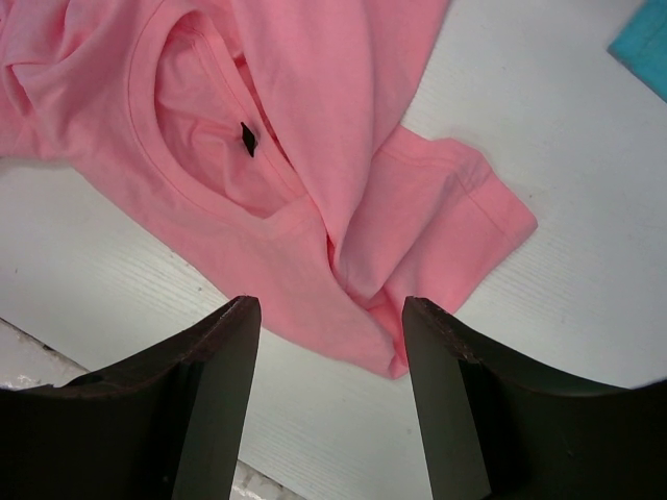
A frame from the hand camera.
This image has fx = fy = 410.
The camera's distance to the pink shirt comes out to 11.3 in.
